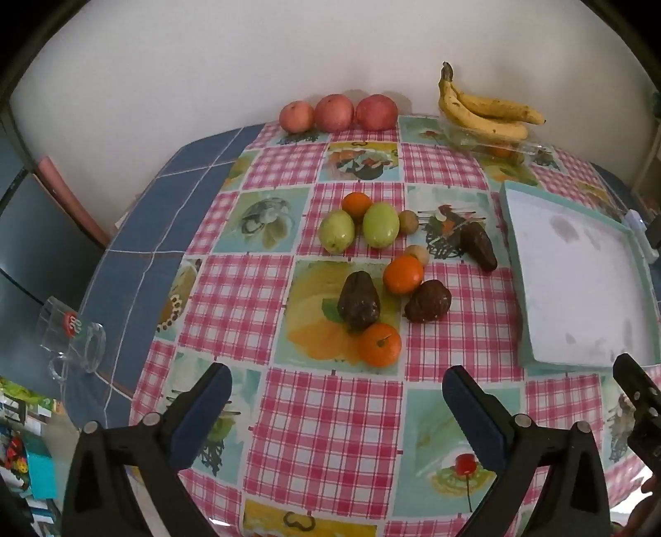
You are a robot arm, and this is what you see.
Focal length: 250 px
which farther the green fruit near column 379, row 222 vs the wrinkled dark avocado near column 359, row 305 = The green fruit.
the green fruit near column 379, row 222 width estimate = 1.5 inches.
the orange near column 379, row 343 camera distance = 7.8 inches.
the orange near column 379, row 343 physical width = 1.4 inches.
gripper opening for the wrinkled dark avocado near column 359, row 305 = 1.4 inches.
